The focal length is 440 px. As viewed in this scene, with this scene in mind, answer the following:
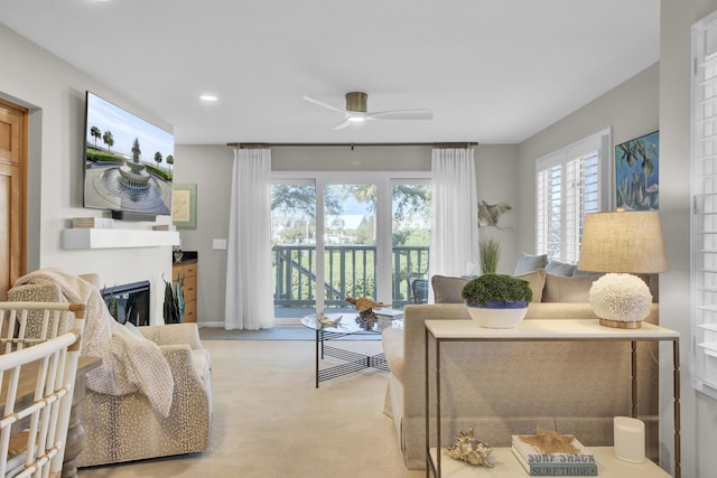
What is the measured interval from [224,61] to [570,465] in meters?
3.09

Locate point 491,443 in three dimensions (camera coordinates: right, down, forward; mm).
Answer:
(666, 1028, 2219)

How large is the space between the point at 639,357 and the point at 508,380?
668 mm

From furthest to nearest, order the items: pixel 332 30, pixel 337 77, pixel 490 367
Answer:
pixel 337 77
pixel 332 30
pixel 490 367

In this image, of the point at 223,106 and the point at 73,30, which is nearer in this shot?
the point at 73,30

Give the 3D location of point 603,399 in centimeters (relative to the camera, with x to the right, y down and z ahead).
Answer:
(123, 81, 222)

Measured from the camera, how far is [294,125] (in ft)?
15.7

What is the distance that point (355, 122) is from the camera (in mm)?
3926

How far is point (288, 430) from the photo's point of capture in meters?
2.66

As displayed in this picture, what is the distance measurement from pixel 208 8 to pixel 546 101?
296 cm

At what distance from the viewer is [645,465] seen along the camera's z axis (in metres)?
1.99

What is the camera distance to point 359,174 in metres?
5.71

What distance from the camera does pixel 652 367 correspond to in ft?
7.31

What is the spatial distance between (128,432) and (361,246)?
12.4 feet

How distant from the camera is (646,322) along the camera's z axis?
2121 millimetres

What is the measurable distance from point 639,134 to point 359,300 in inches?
99.0

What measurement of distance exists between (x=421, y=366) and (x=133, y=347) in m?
1.42

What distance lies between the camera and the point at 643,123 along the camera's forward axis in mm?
3240

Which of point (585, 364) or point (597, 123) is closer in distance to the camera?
point (585, 364)

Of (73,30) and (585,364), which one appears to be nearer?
(585,364)

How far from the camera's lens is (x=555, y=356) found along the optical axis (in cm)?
221

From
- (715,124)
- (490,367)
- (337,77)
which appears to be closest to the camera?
(715,124)

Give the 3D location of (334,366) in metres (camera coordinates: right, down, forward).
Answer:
(-0.21, 1.12, 3.88)
